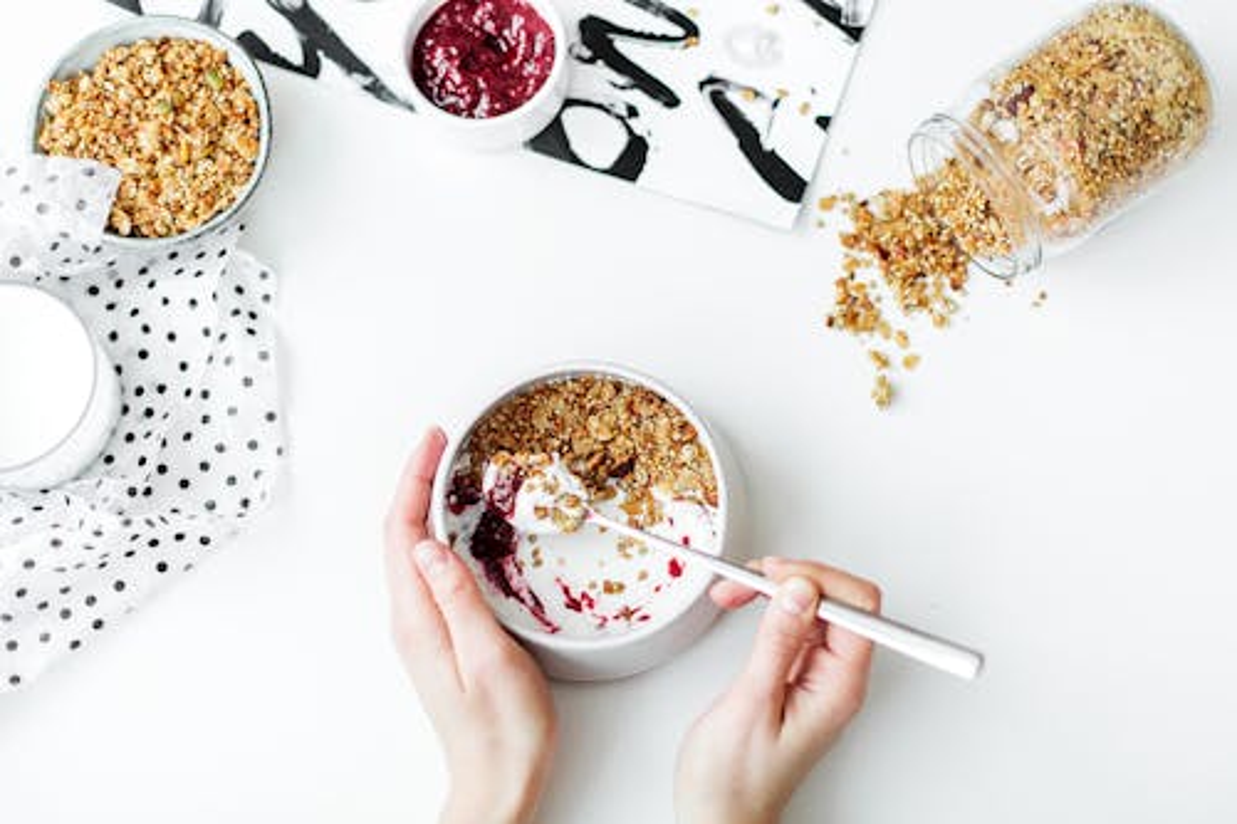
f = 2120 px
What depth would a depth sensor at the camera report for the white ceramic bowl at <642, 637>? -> 75 centimeters.
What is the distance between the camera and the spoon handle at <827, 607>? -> Approximately 71 centimeters.
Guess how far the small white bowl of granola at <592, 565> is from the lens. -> Roughly 79 centimeters.
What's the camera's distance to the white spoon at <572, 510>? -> The camera is 77 centimeters from the white spoon at <572, 510>.
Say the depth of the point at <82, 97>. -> Looks like 81 centimeters.
